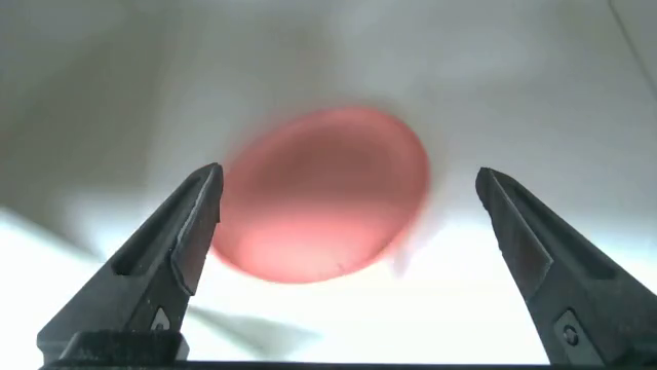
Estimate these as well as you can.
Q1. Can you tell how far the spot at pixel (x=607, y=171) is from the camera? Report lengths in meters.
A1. It's 0.228 m away.

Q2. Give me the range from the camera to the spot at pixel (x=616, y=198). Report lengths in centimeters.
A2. 21.3 cm or so.

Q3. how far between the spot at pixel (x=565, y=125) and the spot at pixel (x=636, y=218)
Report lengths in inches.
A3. Looks like 3.4 in.

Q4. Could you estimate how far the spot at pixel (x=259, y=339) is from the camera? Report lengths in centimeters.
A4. Depth: 20.7 cm.

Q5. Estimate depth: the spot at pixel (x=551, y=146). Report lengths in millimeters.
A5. Around 250 mm.

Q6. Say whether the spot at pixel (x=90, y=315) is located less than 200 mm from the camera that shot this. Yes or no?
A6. yes

